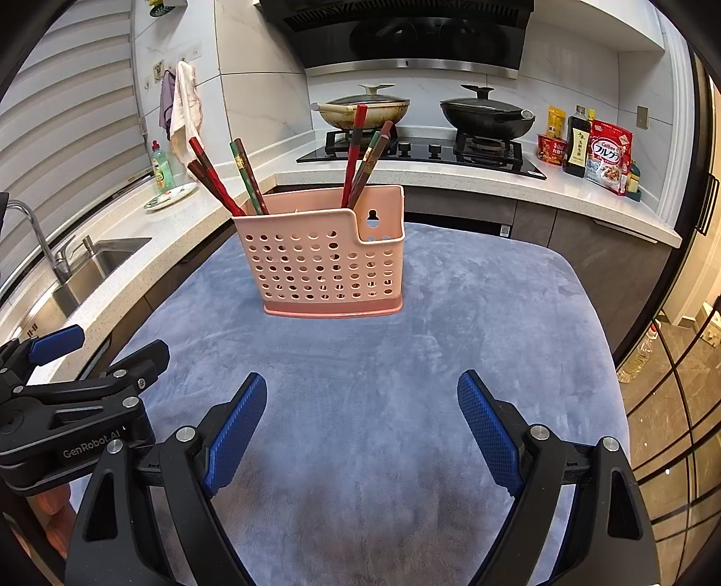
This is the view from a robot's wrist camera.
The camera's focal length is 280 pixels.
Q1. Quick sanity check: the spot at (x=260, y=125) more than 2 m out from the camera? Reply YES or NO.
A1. NO.

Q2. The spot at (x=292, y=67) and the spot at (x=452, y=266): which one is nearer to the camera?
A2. spot at (x=452, y=266)

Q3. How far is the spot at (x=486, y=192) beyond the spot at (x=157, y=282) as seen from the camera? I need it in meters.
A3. 0.173

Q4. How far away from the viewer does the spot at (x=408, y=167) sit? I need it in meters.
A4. 0.659

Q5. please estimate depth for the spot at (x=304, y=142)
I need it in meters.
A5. 1.079

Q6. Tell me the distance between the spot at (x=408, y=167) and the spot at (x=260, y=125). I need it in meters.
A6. 0.565

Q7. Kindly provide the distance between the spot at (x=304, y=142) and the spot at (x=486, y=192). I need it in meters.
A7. 0.858

